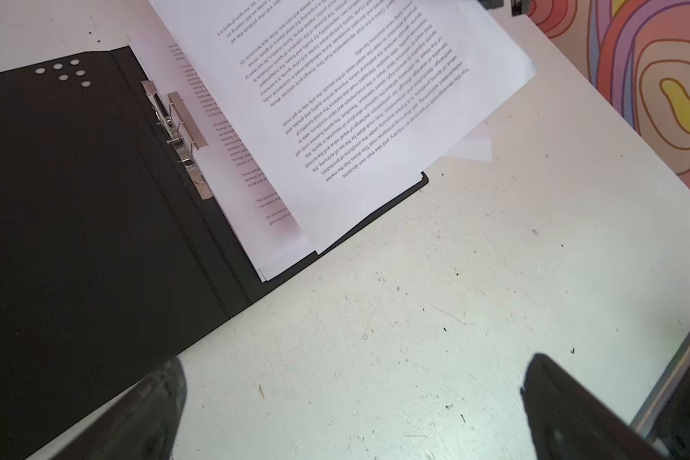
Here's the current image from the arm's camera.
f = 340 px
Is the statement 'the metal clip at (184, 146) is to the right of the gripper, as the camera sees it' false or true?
False.

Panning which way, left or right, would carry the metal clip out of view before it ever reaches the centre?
Right.

